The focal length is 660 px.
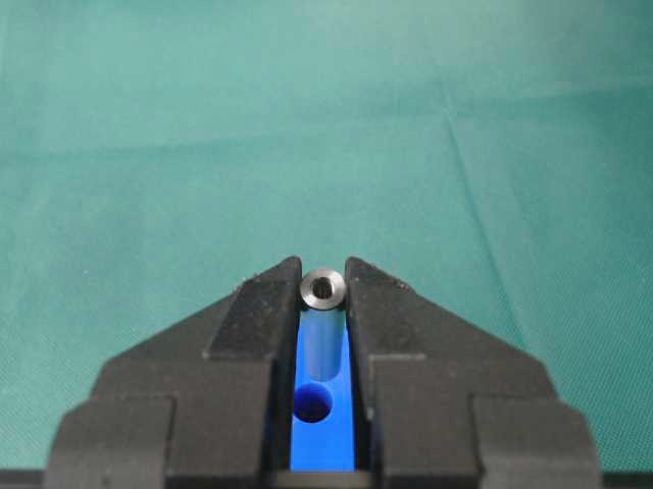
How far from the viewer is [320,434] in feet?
0.69

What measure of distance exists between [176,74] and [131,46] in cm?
3.8

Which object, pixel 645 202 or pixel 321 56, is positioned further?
pixel 321 56

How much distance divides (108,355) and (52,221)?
0.259ft

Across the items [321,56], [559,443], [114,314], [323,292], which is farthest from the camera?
[321,56]

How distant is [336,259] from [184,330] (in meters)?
0.20

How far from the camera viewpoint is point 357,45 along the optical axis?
14.93 inches

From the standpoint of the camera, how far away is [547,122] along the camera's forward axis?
1.125ft

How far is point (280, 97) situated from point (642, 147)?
18.7 cm

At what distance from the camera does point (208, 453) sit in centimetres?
7.8

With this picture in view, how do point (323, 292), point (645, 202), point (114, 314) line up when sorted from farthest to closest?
point (645, 202)
point (114, 314)
point (323, 292)

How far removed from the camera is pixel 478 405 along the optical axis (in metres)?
0.08

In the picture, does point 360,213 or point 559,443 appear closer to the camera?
point 559,443

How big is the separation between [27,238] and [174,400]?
0.25 metres

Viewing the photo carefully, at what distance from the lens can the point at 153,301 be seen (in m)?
0.29

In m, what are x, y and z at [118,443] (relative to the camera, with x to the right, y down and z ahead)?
(-0.024, 0.022, 0.079)

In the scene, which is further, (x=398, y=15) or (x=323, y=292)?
(x=398, y=15)

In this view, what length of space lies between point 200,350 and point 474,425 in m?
0.04

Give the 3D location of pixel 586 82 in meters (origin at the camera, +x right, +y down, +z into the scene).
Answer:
(0.143, -0.094, 0.360)

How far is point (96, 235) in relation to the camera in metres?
0.31

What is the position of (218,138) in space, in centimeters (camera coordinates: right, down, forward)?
(-5.3, -6.0, 34.0)

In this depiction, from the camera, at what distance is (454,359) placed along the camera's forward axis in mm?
96

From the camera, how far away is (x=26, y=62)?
0.38 meters
